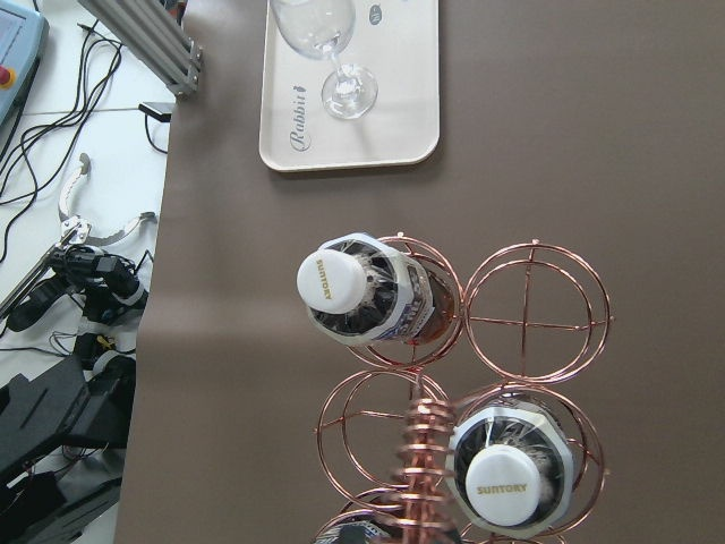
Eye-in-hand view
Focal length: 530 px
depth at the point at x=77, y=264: 0.668 m
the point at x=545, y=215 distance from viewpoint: 0.572 m
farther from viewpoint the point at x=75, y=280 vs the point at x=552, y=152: the point at x=75, y=280
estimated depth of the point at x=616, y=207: 0.558 m
